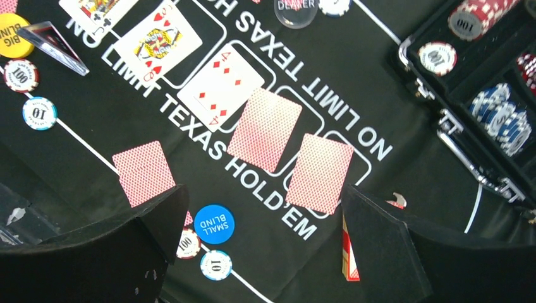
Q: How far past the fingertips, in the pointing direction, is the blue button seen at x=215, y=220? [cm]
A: Approximately 7.4 cm
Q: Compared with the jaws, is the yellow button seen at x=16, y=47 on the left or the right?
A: Left
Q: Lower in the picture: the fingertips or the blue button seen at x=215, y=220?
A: The blue button seen at x=215, y=220
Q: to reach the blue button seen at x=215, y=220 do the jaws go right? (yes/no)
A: No
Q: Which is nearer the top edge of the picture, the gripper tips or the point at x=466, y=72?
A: The point at x=466, y=72
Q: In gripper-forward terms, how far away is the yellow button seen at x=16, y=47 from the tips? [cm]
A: Approximately 22.3 cm
